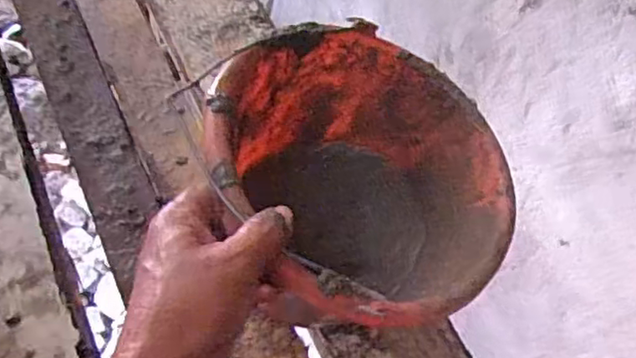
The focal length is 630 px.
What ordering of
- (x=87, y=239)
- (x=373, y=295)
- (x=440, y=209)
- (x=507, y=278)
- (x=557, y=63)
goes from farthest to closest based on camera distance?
(x=507, y=278) → (x=557, y=63) → (x=87, y=239) → (x=440, y=209) → (x=373, y=295)

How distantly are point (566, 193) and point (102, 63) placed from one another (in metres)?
0.752

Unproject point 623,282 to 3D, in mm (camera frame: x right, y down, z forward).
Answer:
(494, 167, 1002)

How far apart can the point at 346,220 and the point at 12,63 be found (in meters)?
0.439

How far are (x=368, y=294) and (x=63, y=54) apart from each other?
0.528 metres

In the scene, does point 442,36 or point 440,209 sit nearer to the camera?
point 440,209

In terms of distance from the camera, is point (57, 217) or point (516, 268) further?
point (516, 268)

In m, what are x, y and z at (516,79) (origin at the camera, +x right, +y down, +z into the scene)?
(0.349, -0.175, 1.094)

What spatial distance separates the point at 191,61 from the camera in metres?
0.722

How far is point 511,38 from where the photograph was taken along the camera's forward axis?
1054 mm

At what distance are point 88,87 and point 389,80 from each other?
37.3 centimetres

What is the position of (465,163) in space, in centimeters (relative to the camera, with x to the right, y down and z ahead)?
(12.3, -1.3, 52.5)

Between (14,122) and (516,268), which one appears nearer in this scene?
(14,122)

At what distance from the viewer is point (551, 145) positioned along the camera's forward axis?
1054 mm

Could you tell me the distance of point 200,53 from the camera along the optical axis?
730mm

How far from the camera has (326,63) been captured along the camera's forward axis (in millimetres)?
536

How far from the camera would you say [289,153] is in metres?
0.591

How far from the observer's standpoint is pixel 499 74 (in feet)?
3.718

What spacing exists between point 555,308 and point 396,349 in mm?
772

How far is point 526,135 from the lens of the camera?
111.8 cm

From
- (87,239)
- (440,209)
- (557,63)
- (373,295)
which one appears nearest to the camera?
(373,295)

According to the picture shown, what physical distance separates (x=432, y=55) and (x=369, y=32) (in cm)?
80.7

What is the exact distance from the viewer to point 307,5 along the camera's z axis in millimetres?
1847
